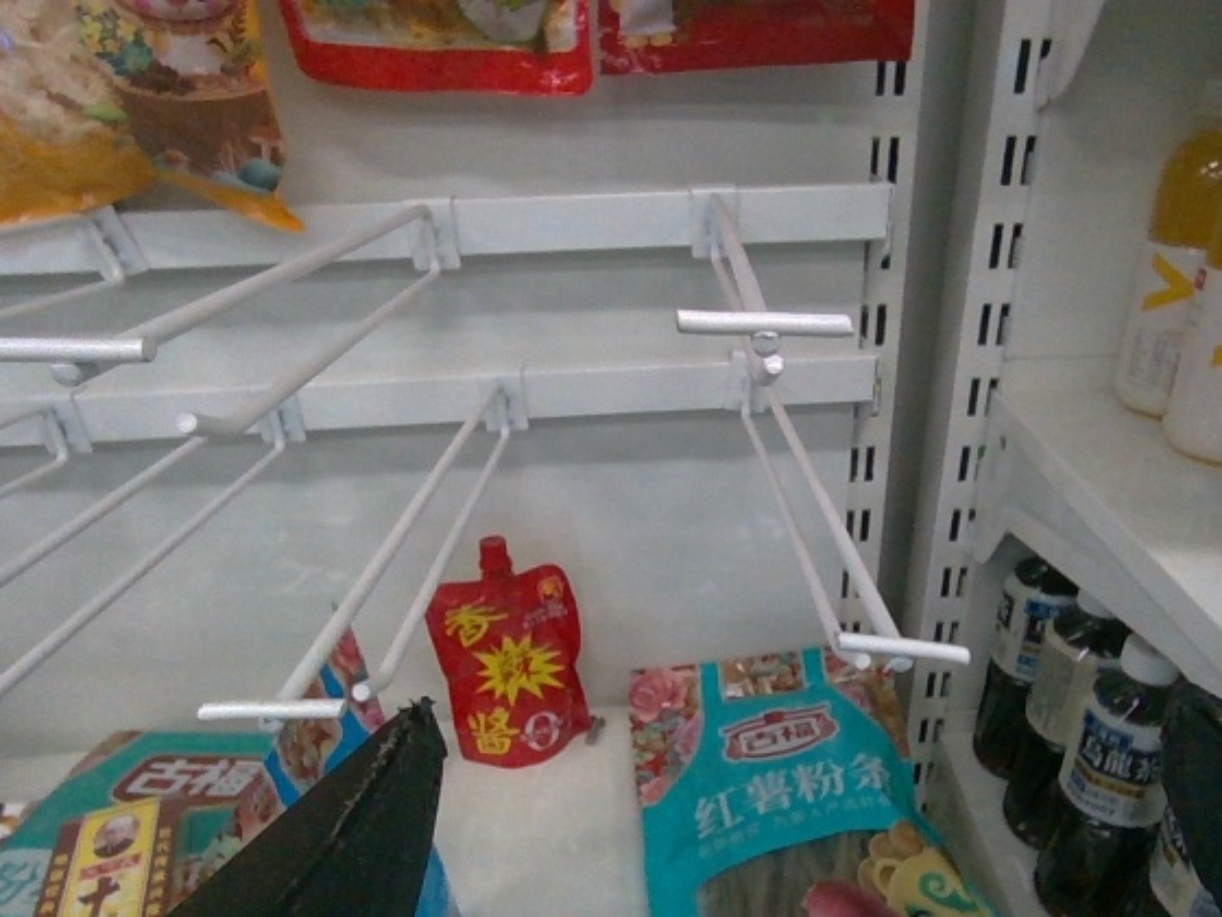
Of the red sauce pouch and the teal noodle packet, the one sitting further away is the red sauce pouch.
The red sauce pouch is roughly 3.6 inches across.
